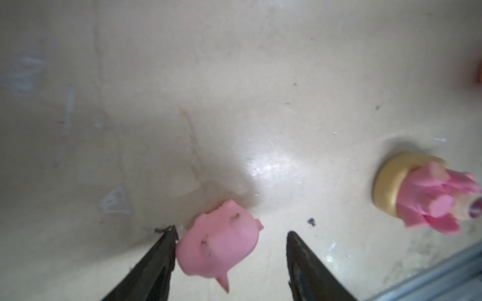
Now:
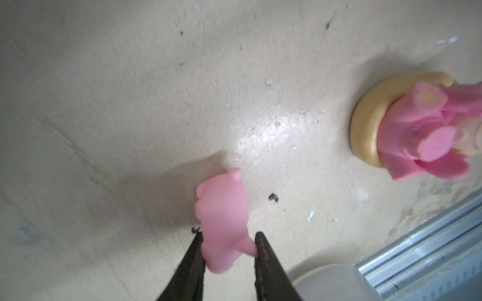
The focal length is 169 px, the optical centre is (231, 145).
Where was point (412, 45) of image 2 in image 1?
[421, 136]
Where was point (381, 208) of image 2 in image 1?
[382, 255]
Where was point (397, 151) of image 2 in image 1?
[412, 205]
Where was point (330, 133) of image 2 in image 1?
[362, 180]
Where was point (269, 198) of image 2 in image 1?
[308, 222]
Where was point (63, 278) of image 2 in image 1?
[119, 253]
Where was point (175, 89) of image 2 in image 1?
[277, 118]
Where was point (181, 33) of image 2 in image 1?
[295, 84]
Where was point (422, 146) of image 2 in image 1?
[432, 204]
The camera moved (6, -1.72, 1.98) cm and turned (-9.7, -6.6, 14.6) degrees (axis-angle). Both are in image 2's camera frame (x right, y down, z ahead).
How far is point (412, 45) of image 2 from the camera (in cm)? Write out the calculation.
In image 1: (421, 136)
Lens distortion: small, but non-square pixels can throw off triangulation
Depth by eye ≈ 9.5 cm
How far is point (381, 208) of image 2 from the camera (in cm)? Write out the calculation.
In image 1: (382, 255)
Lens distortion: small, but non-square pixels can throw off triangulation
Depth by eye ≈ 13.5 cm
